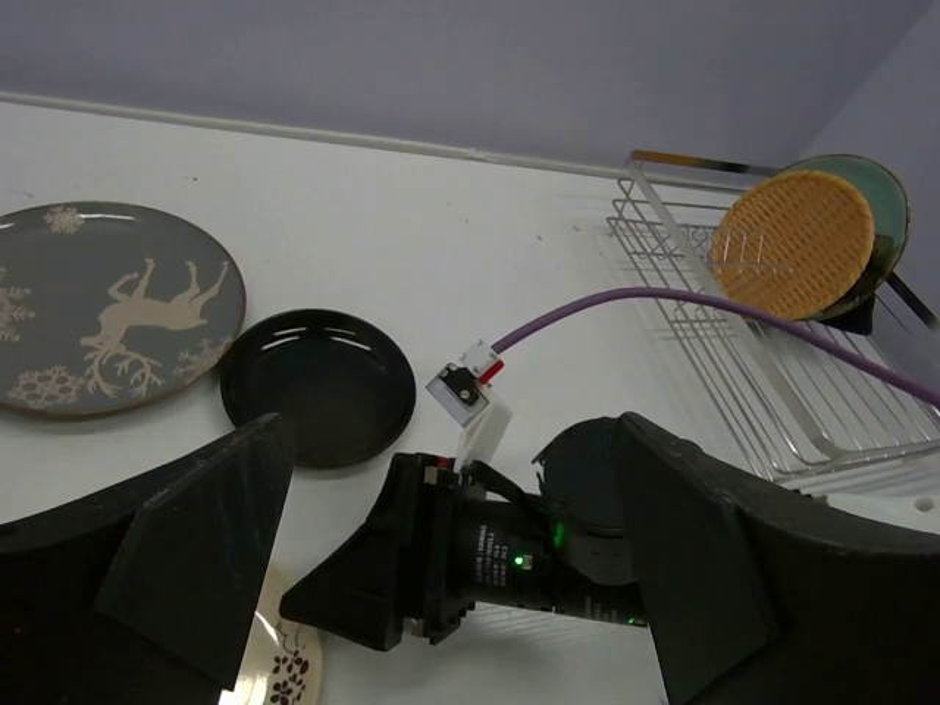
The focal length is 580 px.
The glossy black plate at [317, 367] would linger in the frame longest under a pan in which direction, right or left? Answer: left
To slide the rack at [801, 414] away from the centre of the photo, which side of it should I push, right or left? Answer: left
